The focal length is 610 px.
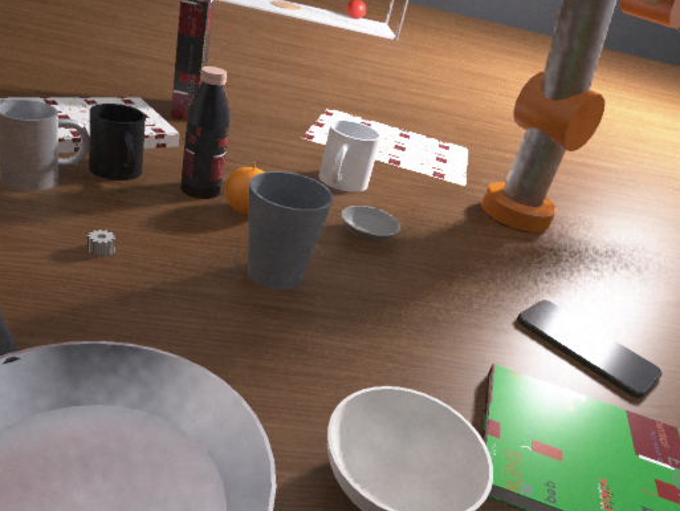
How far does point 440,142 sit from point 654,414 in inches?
28.88

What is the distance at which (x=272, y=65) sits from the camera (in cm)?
144.8

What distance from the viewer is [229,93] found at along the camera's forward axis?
3.939 ft

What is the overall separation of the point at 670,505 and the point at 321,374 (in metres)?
0.31

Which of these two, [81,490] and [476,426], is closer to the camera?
[81,490]

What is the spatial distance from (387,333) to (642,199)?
0.81 meters

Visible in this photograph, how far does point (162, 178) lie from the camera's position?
0.83 meters

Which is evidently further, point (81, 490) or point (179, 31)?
point (179, 31)

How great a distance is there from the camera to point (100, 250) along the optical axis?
0.64 meters

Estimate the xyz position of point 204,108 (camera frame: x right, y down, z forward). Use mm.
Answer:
(-164, -178, 745)

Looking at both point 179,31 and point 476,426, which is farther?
point 179,31

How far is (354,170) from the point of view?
0.91m

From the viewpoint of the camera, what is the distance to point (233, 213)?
79.0 centimetres

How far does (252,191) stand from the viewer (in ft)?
2.02

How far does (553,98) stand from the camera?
867mm

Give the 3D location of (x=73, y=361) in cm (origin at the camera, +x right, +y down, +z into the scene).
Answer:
(-20.2, 8.0, 46.1)

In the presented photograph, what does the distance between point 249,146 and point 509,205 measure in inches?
16.51
